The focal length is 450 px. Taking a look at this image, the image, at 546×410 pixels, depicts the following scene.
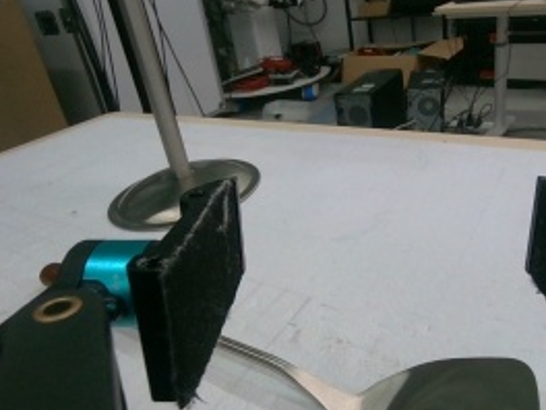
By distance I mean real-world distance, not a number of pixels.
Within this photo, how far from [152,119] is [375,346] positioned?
59.5cm

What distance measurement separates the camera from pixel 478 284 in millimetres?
256

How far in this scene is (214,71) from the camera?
2.64 m

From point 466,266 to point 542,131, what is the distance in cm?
201.0

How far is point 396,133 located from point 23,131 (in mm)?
1849

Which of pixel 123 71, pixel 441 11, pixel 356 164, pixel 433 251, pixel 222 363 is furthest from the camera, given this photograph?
pixel 123 71

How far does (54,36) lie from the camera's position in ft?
7.31

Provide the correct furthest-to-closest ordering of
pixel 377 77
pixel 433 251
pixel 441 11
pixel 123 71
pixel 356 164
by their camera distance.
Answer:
pixel 377 77, pixel 123 71, pixel 441 11, pixel 356 164, pixel 433 251

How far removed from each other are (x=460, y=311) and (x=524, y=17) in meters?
2.40

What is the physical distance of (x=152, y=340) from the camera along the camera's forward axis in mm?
71

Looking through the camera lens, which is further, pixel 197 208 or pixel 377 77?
pixel 377 77

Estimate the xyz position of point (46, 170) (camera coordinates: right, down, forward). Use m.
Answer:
(-0.280, -0.044, 0.608)

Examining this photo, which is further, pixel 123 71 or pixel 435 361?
pixel 123 71

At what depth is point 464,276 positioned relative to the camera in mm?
265

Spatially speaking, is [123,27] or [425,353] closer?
[425,353]

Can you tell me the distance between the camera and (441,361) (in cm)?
20.3

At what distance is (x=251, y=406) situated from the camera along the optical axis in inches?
8.75

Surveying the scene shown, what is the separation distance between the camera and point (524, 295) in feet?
0.79

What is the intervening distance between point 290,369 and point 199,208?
0.567 feet

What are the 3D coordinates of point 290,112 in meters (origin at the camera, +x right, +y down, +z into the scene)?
(0.117, -0.576, 2.809)

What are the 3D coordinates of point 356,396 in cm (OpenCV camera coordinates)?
(4.0, 9.0, 21.2)

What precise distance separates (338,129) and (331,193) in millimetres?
172

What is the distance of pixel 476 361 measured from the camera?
0.20m
